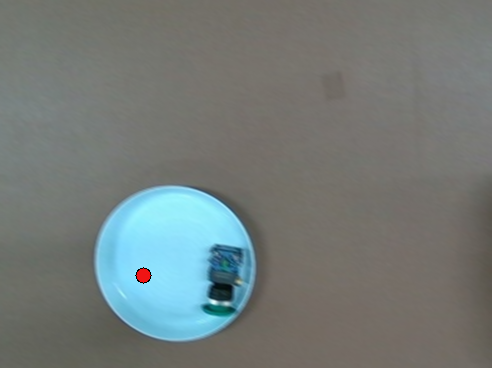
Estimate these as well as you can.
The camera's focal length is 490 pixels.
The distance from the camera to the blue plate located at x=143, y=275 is 23.0 inches.
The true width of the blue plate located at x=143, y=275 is 7.3 inches.
